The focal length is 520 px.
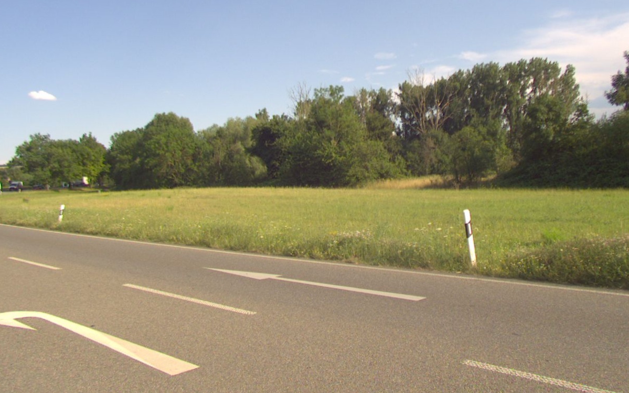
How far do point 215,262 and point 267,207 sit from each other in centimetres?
1563

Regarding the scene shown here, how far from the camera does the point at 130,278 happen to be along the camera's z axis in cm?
913

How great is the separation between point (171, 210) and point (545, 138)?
1212 inches

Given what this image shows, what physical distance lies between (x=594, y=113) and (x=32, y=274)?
39.5 m

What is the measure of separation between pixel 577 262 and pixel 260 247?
7.23 meters

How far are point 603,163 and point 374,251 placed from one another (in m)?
34.9

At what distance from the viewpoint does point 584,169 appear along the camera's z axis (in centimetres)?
3993

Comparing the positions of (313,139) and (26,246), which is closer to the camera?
(26,246)

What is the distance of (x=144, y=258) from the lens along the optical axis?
12.1 meters

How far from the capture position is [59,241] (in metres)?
17.4

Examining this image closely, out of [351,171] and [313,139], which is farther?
[313,139]

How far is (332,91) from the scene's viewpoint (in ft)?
219

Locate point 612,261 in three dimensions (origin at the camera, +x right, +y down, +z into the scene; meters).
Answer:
(4.38, 0.93, 7.54)

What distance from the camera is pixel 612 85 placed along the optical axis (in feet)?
141

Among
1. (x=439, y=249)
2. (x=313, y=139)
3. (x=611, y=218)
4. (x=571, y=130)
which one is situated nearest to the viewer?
(x=439, y=249)

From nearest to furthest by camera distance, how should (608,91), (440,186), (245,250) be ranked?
(245,250) < (608,91) < (440,186)

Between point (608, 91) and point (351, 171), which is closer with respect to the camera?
point (608, 91)

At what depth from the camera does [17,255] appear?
527 inches

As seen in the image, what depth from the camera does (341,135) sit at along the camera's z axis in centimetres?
6920

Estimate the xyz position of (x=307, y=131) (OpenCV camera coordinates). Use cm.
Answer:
(-101, -933, 7654)

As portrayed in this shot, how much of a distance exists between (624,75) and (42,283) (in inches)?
1814

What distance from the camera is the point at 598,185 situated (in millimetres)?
37836

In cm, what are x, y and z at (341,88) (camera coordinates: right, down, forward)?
(354, -1346, 6674)
